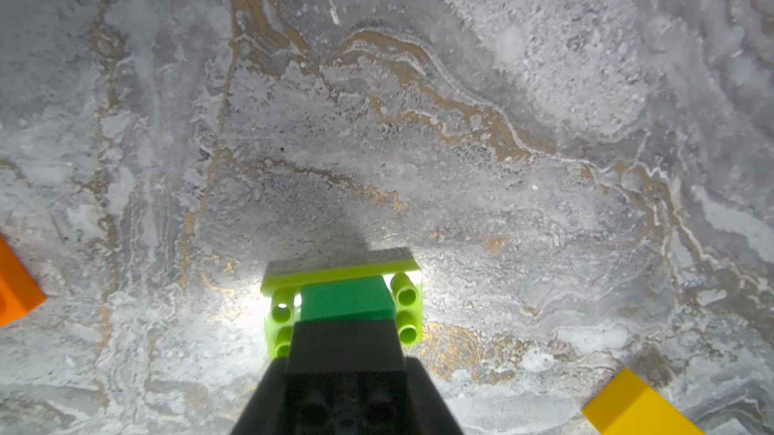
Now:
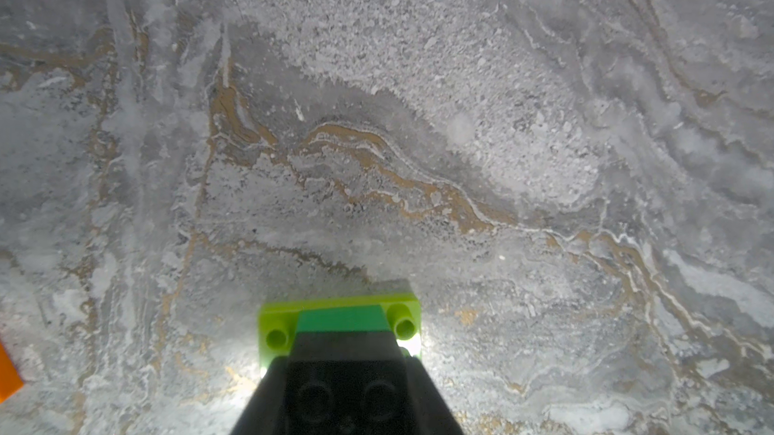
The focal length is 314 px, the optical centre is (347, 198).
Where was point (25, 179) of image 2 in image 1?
[21, 79]
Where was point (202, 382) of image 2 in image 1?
[229, 300]
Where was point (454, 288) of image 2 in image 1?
[483, 216]
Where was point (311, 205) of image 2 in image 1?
[344, 124]
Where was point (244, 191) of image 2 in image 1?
[271, 104]
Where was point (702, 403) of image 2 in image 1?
[694, 328]
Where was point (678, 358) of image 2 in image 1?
[682, 288]
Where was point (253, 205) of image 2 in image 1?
[281, 121]
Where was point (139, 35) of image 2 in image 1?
out of view
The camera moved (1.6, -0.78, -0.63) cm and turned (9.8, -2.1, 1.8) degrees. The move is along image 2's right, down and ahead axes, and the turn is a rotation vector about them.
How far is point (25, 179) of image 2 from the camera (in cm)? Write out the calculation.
Match in image 1: (21, 79)
Lens distortion: small
With the camera's turn undone = (21, 79) rotated by (-9.8, 2.1, -1.8) degrees = (55, 149)
Shift in x = 55 − 25 = 30 px
Pixels from centre = 55 − 347 = -292 px
Depth = (focal length × move right − pixels from centre × move ahead) / shift = (314 × 1.6 − (-292) × (-0.63)) / 30 = (502.4 − 183.96) / 30 = 318.44 / 30 = 10.6 cm
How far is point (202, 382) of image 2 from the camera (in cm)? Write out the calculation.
Match in image 1: (229, 300)
Lens distortion: small, but non-square pixels can throw off triangulation
Depth by eye ≈ 12.3 cm
